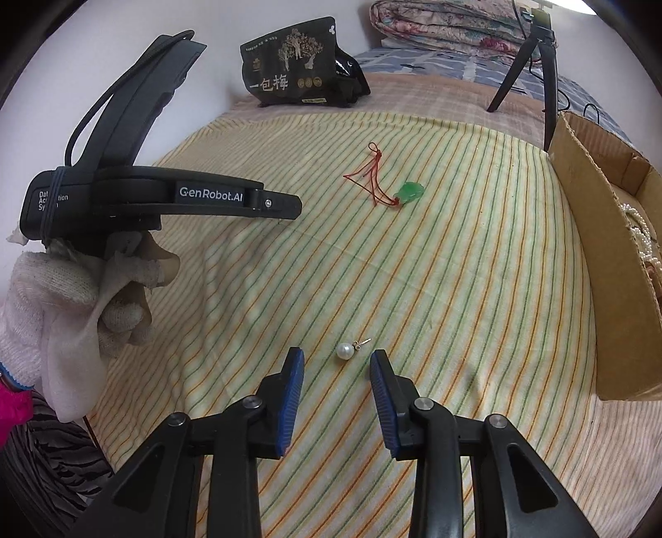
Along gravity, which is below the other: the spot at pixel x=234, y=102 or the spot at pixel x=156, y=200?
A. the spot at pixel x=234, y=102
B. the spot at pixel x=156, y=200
A

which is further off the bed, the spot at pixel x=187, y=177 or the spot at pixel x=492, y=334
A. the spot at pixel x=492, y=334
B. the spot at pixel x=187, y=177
B

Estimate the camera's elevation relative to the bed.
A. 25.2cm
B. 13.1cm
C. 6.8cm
B

